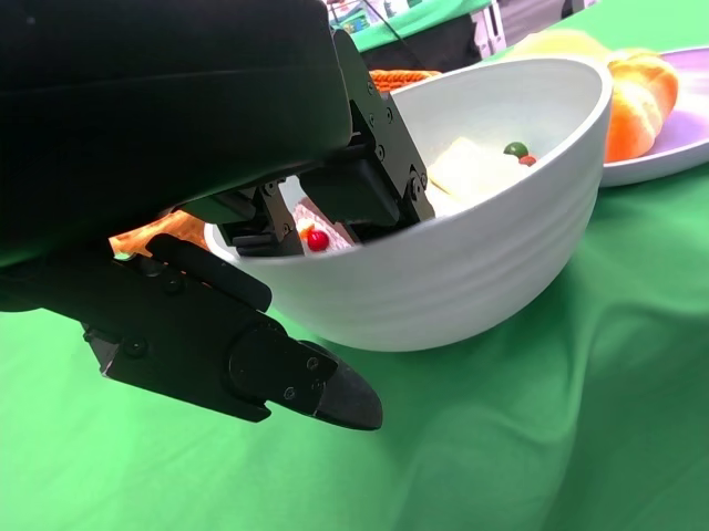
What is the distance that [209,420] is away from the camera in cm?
25.9

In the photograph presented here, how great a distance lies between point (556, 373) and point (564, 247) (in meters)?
0.059

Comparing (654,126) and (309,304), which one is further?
(654,126)

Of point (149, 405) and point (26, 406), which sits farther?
point (26, 406)

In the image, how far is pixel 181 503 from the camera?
0.218 meters

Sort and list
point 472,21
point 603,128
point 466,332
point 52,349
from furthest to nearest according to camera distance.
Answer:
point 472,21
point 52,349
point 466,332
point 603,128

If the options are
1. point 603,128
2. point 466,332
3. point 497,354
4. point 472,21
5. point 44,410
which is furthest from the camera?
point 472,21

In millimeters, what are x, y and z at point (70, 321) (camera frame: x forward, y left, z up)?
(467, 318, -60)

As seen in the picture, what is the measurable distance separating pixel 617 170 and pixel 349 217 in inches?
7.88

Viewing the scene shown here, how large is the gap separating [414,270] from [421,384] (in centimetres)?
9.3

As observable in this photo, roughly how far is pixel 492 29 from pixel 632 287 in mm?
1062

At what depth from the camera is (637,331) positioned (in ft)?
0.640

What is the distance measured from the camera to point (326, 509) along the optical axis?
0.187 metres

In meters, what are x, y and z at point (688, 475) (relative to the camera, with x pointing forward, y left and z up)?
(0.150, -0.114, -0.073)

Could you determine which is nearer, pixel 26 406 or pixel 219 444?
pixel 219 444

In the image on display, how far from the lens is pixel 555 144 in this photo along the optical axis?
24.0cm

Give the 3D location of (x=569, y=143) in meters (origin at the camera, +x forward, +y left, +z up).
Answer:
(0.144, -0.069, 0.041)

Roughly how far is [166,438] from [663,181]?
1.137 feet

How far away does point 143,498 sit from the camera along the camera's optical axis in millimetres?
230

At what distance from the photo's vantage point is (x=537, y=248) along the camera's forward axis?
0.539 ft

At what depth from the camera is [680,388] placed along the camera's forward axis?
174 mm

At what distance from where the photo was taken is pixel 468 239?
0.145 m
